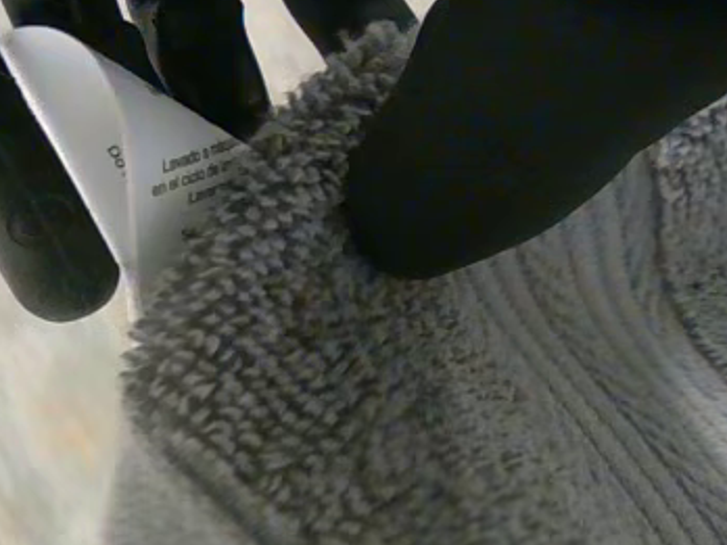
What is the depth value of the spot at 270,28, in centimeters? Answer: 69.1
At what distance from the camera does the spot at 42,374 appear, in centimeters? Answer: 64.6
Depth of the spot at 44,498 from the viewer, in centimeters? Answer: 64.0
